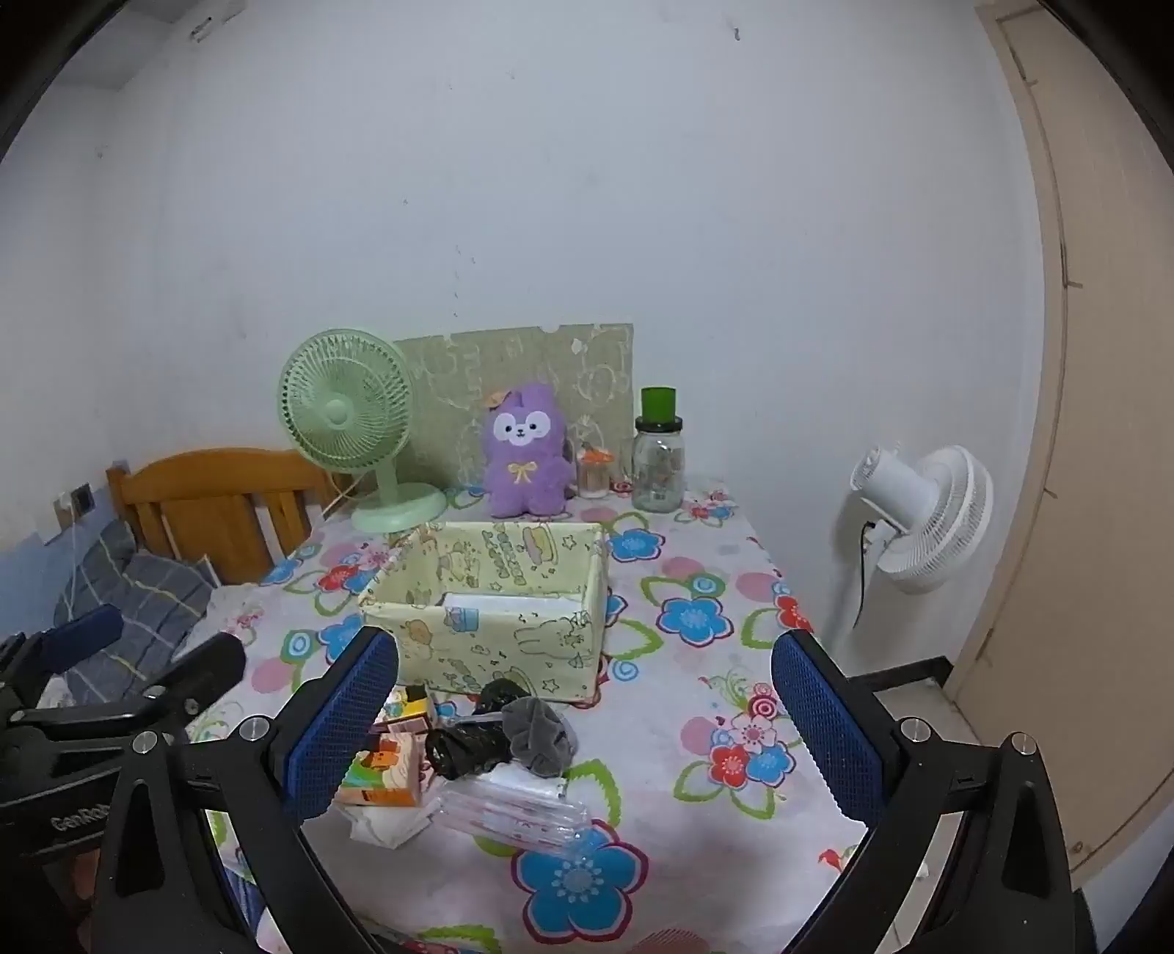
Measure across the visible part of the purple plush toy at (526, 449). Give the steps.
True span ≈ 12.6 cm
Endpoints: (484, 451), (562, 448)
Span in the image = √((562 − 484)² + (451 − 448)²) = 78 px
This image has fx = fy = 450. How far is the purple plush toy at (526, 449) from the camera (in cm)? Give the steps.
Depth = focal length × true span / span in the image = 450 × 12.6 / 78 = 72.7 cm
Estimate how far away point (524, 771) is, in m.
0.279
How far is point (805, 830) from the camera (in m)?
0.223
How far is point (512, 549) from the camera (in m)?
0.467
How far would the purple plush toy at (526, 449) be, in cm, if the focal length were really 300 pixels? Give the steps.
Depth = focal length × true span / span in the image = 300 × 12.6 / 78 = 48.5 cm
